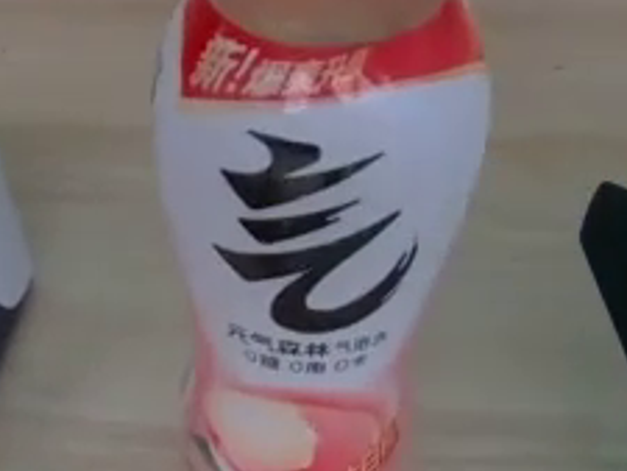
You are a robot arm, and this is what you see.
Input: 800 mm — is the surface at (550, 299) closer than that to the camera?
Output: Yes.
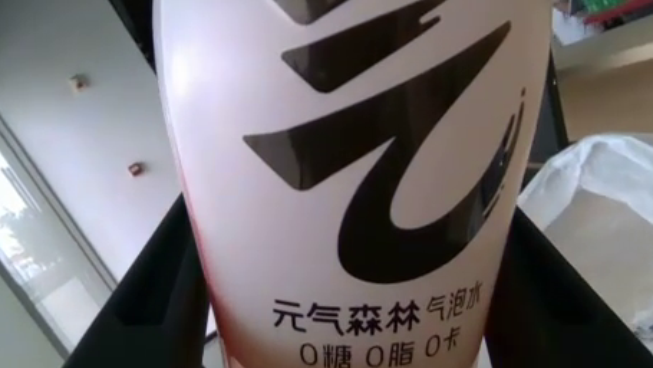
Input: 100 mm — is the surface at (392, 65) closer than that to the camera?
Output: Yes.
